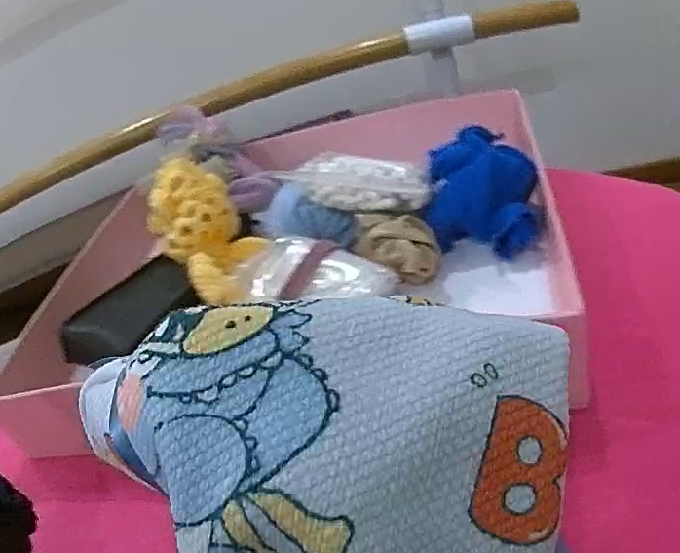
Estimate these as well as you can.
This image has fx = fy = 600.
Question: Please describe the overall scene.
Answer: An open pink box rests on a bright pink surface and holds assorted soft items, a dark object and some items in clear plastic wrapping. A light-blue cloth with a cartoon print and a large red letter B is in the foreground. A wooden rail runs along the pale wall behind the box.

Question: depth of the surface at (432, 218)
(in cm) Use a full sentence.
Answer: The camera's distance to the surface at (432, 218) comes out to 30.0 centimeters.

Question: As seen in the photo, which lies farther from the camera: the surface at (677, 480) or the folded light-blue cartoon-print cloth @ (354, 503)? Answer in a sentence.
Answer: Comparing the surface at (677, 480) with the folded light-blue cartoon-print cloth @ (354, 503), the object at greater depth is the surface at (677, 480).

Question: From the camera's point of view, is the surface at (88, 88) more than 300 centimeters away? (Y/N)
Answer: N

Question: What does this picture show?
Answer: The picture shows an open pink box of assorted small items on a bright pink surface, with a printed light-blue cloth in front of it.

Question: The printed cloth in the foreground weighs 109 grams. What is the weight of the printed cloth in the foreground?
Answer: 109 grams.

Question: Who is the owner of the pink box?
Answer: The photo does not show who owns the pink box.

